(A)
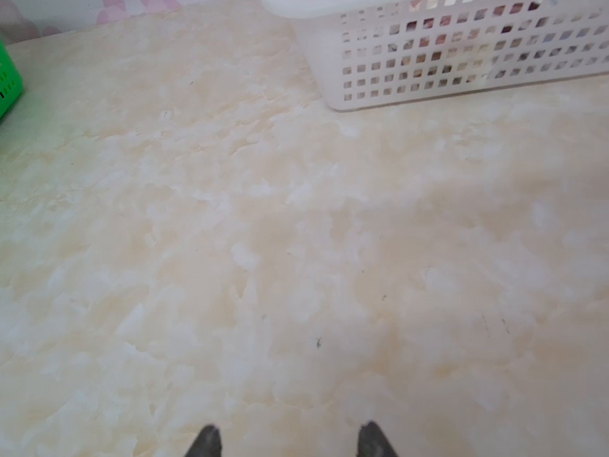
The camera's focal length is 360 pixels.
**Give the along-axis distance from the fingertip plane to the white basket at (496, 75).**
0.238 metres

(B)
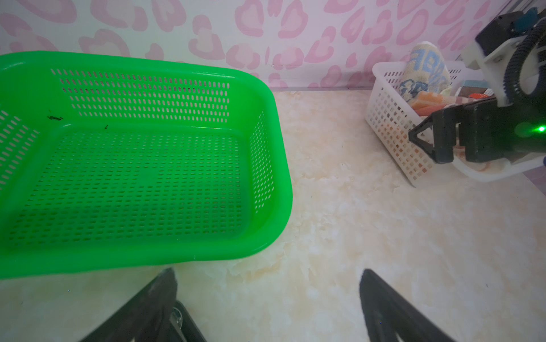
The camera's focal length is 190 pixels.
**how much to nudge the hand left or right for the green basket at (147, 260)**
left 0.096 metres

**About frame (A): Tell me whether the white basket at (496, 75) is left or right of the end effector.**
right

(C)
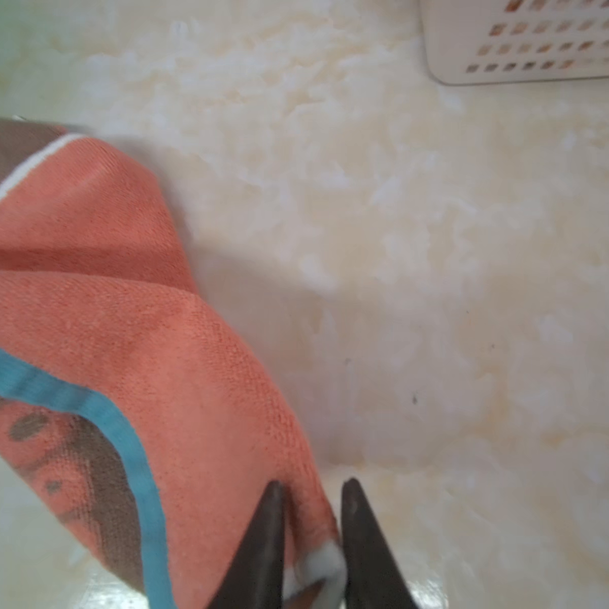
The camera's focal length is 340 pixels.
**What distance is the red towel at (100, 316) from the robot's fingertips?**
0.103 metres

